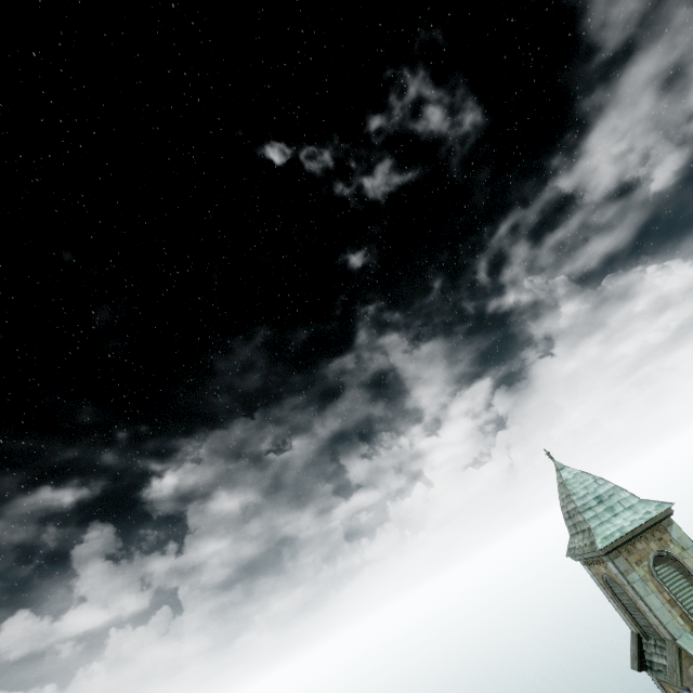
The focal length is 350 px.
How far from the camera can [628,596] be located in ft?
69.6

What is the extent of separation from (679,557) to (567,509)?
595cm

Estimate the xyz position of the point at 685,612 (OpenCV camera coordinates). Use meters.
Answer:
(18.90, 14.80, 19.30)

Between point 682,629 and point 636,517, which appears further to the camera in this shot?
point 636,517

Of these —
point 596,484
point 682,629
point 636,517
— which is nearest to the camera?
point 682,629

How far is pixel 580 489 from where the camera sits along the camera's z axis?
24484 millimetres

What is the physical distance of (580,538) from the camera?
943 inches

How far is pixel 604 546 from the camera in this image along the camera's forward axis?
2122 centimetres

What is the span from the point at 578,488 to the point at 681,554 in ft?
18.9

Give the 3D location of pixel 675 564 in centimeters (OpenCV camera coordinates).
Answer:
(1953, 1297, 2059)

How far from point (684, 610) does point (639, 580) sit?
7.07 ft

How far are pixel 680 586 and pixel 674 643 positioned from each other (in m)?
3.02

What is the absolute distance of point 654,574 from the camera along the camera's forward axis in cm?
2042

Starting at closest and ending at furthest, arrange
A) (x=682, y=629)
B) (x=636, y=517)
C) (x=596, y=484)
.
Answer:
1. (x=682, y=629)
2. (x=636, y=517)
3. (x=596, y=484)

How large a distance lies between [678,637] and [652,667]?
399 centimetres

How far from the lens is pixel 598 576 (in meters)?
23.8

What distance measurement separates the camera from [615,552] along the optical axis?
21.4 metres

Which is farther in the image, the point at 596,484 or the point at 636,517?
the point at 596,484

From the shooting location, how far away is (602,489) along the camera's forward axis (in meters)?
24.0

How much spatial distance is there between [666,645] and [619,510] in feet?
22.5

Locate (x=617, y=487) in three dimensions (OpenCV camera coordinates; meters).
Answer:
(18.69, 9.74, 23.88)

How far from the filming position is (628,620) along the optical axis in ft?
74.1
